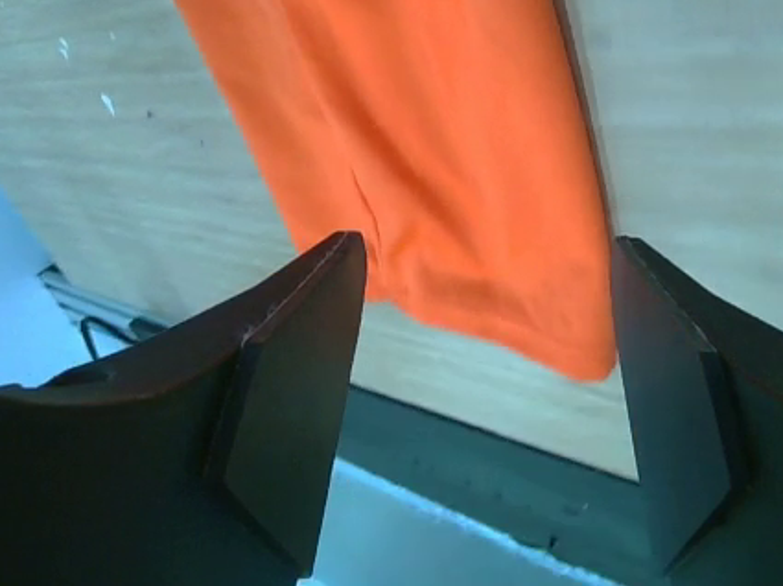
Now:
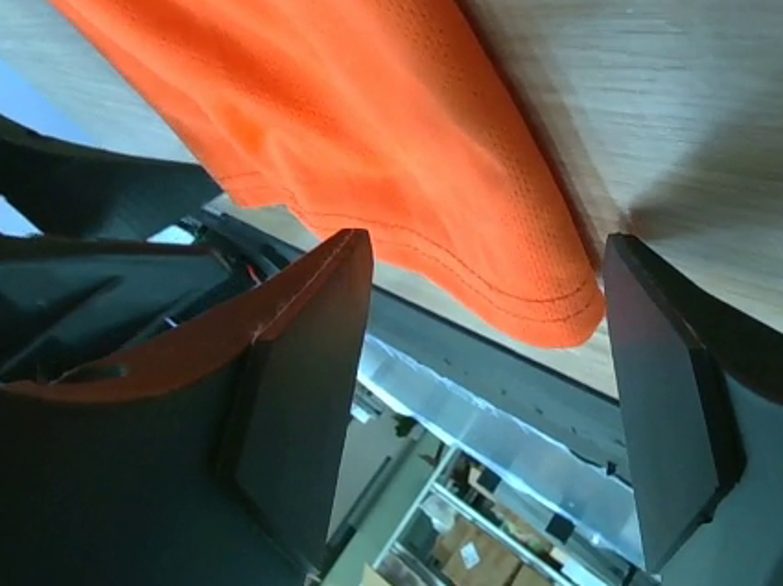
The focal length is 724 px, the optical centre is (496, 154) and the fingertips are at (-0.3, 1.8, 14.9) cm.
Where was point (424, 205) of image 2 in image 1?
[511, 296]
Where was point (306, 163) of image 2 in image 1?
[430, 267]
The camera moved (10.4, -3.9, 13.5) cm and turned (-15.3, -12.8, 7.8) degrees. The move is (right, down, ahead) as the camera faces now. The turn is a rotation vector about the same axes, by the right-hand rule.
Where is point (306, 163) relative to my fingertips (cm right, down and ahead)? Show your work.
Match in image 1: (430, 267)
Lens distortion: small
Corrected for the turn = (430, 267) rotated by (15.3, 12.8, -7.8) degrees = (596, 69)
Shift in x = 596 - 306 = 290 px
Pixels from centre = 596 - 496 = 100 px
Depth = (focal length · move right - pixels from centre · move ahead) / shift = (724 · 10.4 - 100 · 13.5) / 290 = (7529.6 - 1350) / 290 = 6179.6 / 290 = 21.3 cm
Right of the camera = (x - centre x) · depth / focal length = (306 - 496) · 21.3 / 724 = -5.6 cm
Down from the camera = (y - centre y) · depth / focal length = (163 - 154) · 21.3 / 724 = 0.3 cm
Offset = (right, down, depth) - fingertips = (-5.6, 0.3, 21.3) - (-0.3, 1.8, 14.9) = (-5.3, -1.5, 6.4) cm
Between the fingers? no
